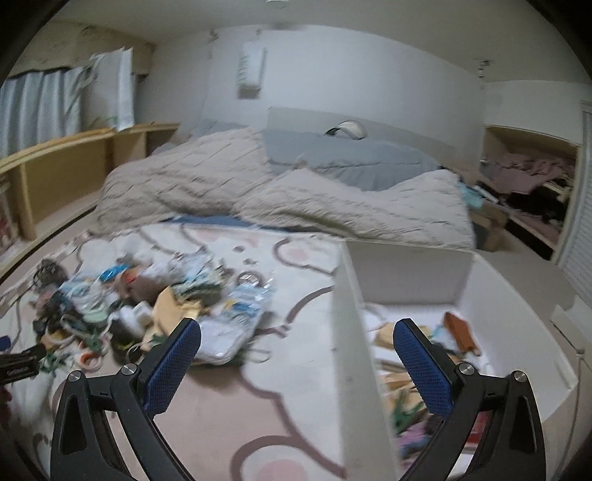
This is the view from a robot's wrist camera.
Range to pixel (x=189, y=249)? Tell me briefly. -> Close to 475 millimeters.
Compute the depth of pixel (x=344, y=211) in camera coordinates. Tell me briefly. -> Approximately 555 millimeters.
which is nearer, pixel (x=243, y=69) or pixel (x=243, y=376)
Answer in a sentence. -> The nearer one is pixel (x=243, y=376).
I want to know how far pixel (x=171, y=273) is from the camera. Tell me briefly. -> Approximately 304 millimeters.
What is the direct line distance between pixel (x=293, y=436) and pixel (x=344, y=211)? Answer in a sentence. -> I'd say 491 millimeters.
